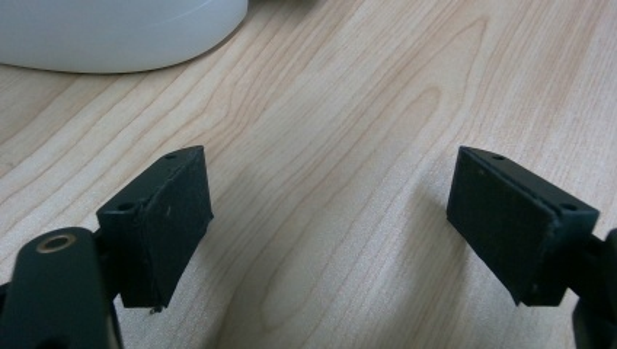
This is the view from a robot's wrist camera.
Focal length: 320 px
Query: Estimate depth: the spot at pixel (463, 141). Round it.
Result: 12 centimeters
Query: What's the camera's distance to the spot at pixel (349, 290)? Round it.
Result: 9 centimeters
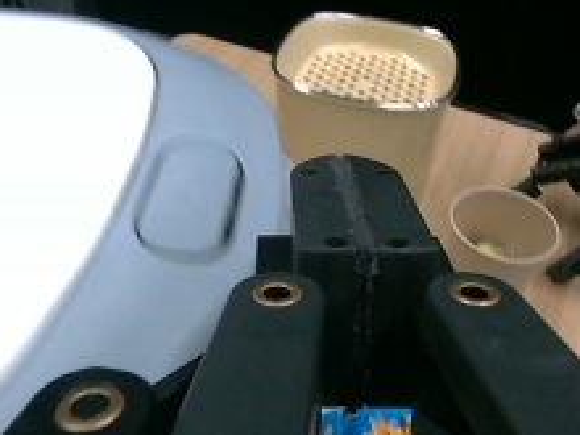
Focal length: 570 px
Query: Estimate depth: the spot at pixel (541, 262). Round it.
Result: 36 centimeters
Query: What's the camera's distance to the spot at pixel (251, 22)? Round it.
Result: 125 centimeters
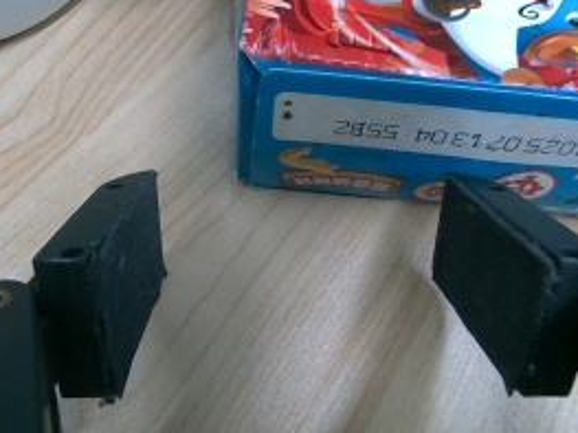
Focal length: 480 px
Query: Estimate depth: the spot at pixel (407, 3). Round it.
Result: 9 centimeters
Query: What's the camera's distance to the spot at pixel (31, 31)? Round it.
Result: 13 centimeters
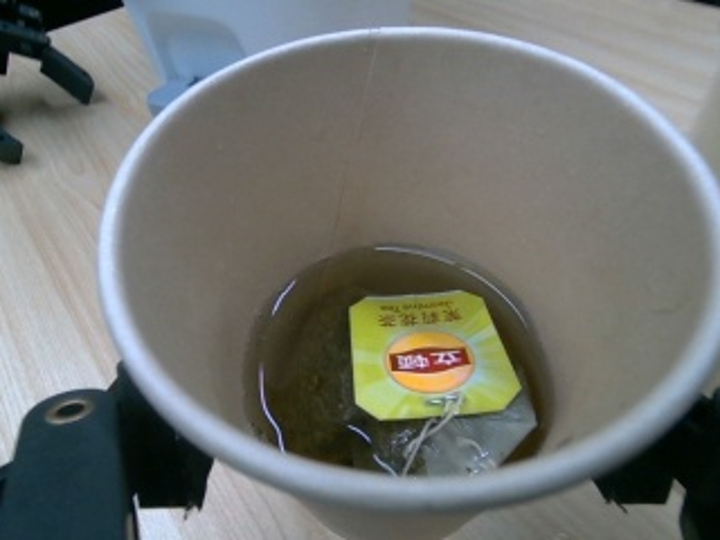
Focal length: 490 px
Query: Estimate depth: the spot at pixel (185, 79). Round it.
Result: 32 centimeters
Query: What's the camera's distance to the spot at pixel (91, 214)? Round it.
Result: 28 centimeters
